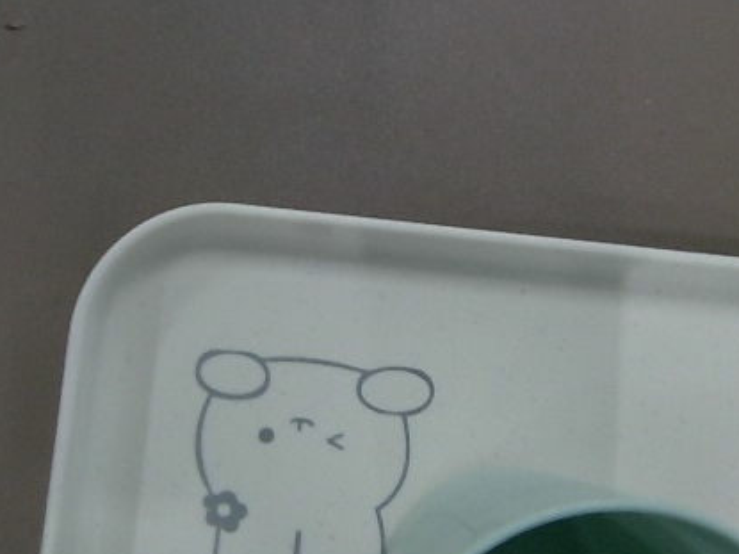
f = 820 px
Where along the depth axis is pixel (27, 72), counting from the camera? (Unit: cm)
21.0 centimetres

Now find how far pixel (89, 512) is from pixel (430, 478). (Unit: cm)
8.5 centimetres

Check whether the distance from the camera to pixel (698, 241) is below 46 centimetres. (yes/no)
yes

